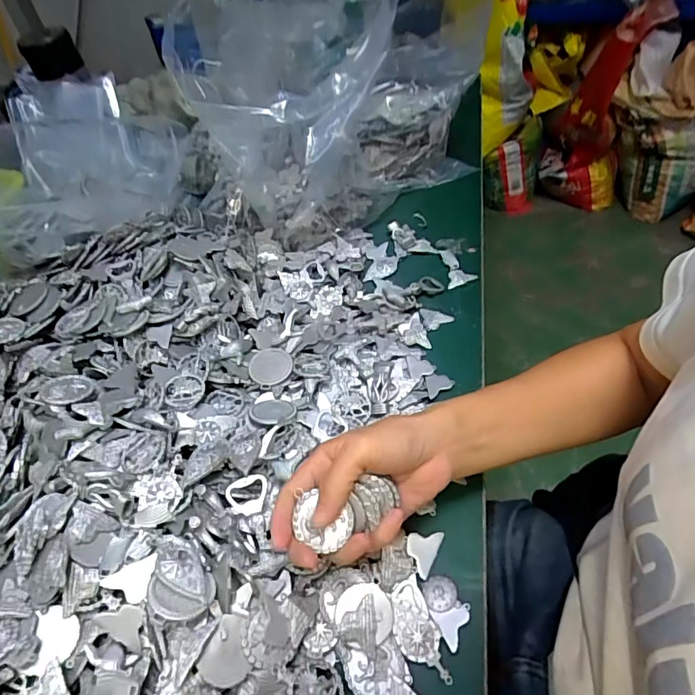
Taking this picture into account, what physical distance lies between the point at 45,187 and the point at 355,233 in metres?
0.441

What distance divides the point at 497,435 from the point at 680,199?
1.711m

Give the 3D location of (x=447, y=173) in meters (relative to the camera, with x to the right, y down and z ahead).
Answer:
(0.135, -0.236, 0.664)

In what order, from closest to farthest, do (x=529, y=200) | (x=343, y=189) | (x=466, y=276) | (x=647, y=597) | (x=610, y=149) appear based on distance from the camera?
(x=647, y=597)
(x=466, y=276)
(x=343, y=189)
(x=610, y=149)
(x=529, y=200)

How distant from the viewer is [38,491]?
35.0cm

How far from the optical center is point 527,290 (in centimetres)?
149.3

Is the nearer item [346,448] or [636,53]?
[346,448]

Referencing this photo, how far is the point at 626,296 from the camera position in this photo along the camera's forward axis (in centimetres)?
143.4

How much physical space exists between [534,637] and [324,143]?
1.576 feet

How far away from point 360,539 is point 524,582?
211mm

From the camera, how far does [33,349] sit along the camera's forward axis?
17.60 inches

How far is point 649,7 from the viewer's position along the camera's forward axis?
4.637 feet

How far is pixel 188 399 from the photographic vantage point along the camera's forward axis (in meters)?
0.410

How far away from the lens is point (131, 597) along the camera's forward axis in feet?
1.020

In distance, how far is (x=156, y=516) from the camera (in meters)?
0.336

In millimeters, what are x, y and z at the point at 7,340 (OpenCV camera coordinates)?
(-308, -7, 444)

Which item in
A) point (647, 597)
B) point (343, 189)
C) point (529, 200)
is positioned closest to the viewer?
point (647, 597)

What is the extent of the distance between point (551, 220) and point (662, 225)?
0.340 metres

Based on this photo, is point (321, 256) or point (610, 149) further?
point (610, 149)

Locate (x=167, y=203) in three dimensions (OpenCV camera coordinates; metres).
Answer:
(-0.226, -0.182, 0.615)

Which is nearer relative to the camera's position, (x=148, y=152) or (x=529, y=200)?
(x=148, y=152)

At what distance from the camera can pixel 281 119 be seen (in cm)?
45.2

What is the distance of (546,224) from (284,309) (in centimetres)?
145.4
